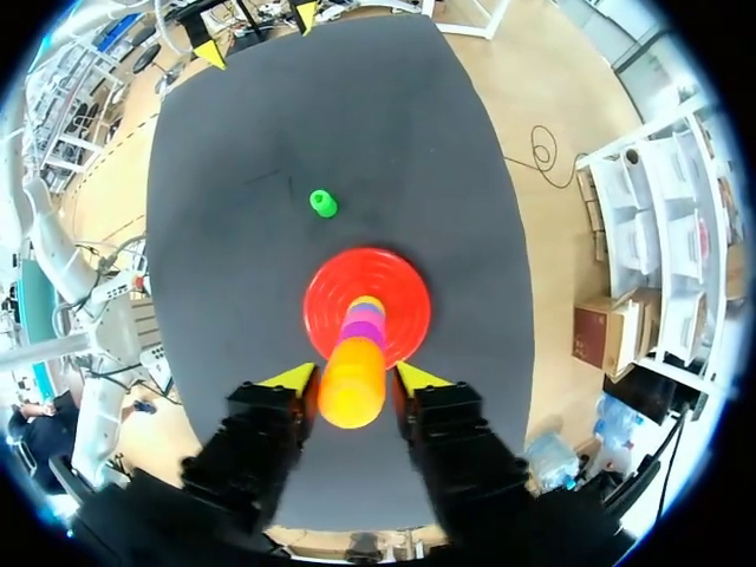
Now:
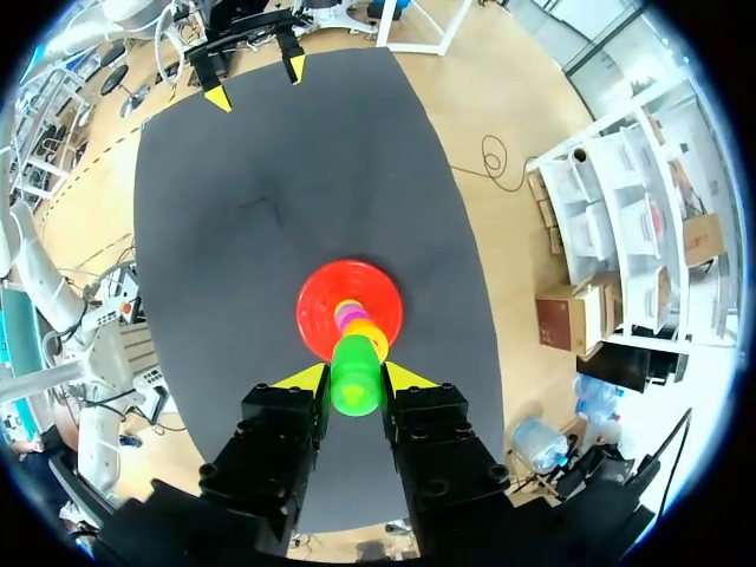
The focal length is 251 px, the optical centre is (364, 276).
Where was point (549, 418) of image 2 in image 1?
[567, 435]
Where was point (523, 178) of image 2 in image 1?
[573, 175]
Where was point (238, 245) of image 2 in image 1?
[247, 222]
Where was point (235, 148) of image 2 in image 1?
[253, 117]
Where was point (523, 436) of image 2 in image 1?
[538, 451]
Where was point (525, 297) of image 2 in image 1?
[564, 303]
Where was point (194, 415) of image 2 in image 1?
[192, 398]
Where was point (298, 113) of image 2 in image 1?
[324, 80]
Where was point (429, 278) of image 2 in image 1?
[466, 277]
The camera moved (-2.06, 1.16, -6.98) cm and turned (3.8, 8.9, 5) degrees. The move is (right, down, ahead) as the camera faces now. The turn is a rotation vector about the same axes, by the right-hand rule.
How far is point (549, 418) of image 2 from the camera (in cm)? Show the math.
In image 1: (567, 435)
Lens distortion: too large to triangulate
Depth by eye: about 126.6 cm
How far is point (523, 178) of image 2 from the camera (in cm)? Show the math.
In image 1: (573, 175)
Lens distortion: too large to triangulate
Depth by eye: about 125.3 cm
